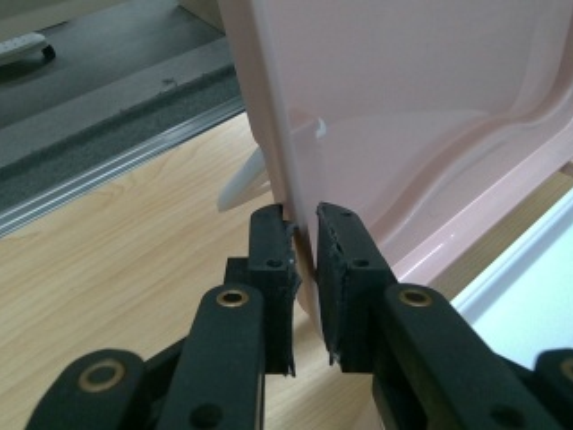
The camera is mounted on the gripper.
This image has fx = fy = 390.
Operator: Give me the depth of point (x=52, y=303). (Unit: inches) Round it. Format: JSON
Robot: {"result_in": 11}
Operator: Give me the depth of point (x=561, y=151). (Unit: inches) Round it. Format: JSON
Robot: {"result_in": 9}
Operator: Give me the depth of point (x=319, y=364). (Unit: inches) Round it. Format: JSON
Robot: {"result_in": 11}
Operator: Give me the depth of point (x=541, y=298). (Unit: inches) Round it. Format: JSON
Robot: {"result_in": 11}
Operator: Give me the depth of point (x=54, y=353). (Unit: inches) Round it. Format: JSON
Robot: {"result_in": 10}
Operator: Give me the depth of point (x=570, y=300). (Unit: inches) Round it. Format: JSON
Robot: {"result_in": 11}
